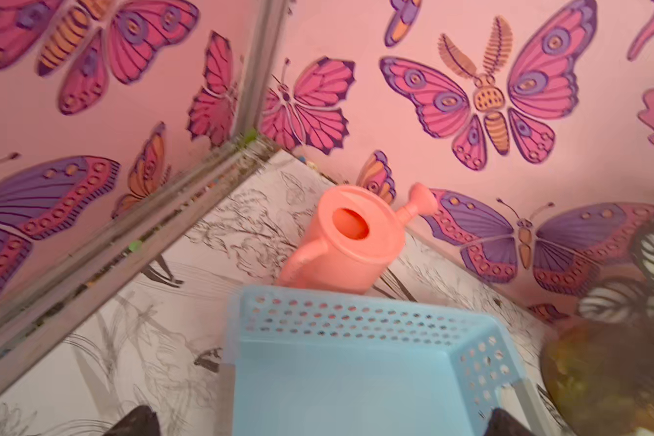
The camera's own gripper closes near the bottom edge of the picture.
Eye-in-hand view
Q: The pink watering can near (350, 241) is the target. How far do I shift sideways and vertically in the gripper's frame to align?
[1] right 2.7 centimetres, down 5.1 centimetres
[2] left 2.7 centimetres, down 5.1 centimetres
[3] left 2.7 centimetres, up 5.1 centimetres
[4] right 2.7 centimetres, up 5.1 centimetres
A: [1]
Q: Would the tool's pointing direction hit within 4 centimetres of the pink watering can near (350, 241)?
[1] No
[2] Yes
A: [1]
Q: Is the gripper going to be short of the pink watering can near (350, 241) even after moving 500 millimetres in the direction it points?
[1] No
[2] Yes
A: [1]
